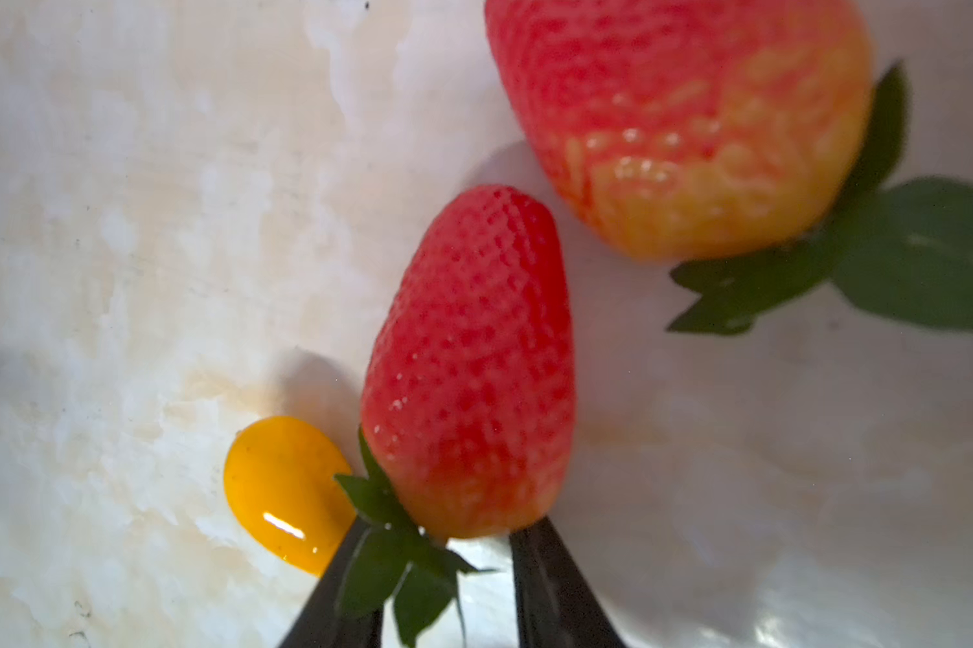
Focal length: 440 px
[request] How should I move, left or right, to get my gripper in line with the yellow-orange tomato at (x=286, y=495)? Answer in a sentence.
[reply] With the gripper as reference, the yellow-orange tomato at (x=286, y=495) sits to the left.
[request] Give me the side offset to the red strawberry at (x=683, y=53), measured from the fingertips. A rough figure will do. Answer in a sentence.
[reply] Centering the tool tip on the red strawberry at (x=683, y=53) calls for a sideways translation of 3 centimetres to the right.
